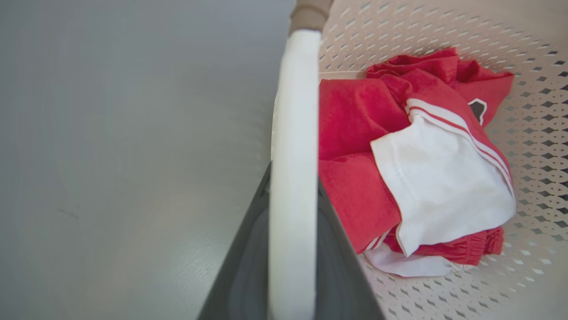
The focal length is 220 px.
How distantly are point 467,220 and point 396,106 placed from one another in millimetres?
108

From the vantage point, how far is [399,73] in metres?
0.187

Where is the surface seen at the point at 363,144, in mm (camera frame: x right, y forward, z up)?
(60, 162, 7)

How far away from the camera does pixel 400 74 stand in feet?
0.603

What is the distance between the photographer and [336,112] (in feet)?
0.533

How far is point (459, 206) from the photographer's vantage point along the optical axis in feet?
0.552

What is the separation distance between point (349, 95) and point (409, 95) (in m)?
0.048

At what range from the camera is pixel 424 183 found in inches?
6.43

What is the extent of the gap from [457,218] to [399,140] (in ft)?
0.280

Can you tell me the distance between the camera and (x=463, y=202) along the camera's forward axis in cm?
16.7

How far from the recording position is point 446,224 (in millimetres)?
173

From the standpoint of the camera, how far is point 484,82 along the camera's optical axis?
18.0 cm

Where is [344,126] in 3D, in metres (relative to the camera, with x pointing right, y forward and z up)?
(0.046, 0.162, 0.020)

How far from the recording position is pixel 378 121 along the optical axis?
164 millimetres

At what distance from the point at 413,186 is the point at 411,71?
9.6cm

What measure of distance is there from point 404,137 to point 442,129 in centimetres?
3.1

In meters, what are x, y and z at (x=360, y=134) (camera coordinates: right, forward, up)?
(0.057, 0.161, 0.014)

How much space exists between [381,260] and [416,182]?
77mm
